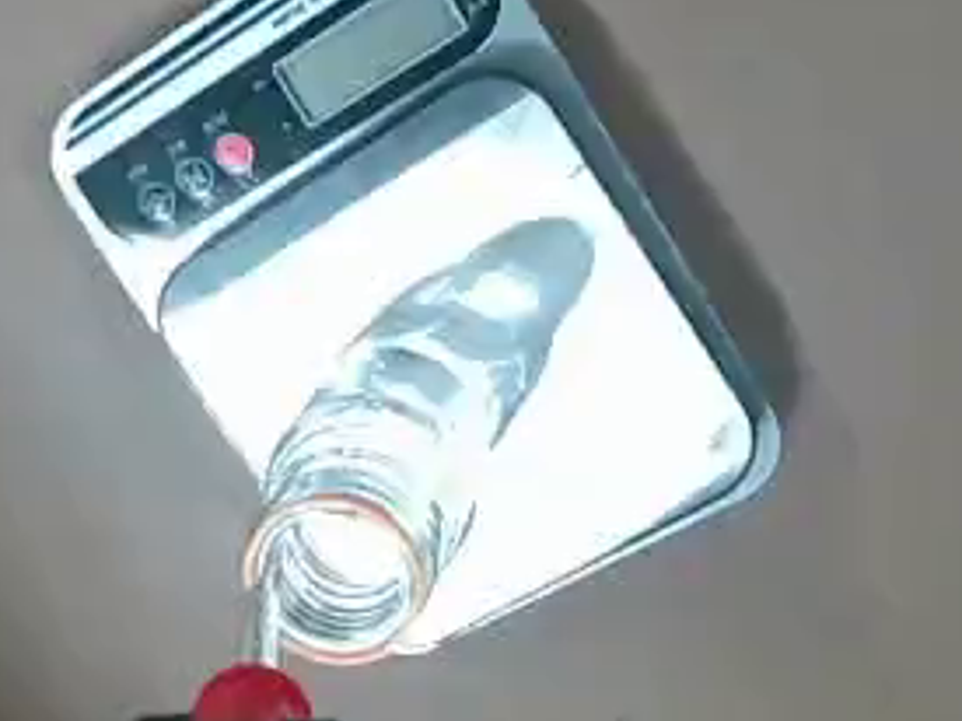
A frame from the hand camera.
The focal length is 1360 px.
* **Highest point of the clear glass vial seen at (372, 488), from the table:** 137 millimeters
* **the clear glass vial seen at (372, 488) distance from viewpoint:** 310 millimeters
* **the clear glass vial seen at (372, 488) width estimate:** 49 millimeters
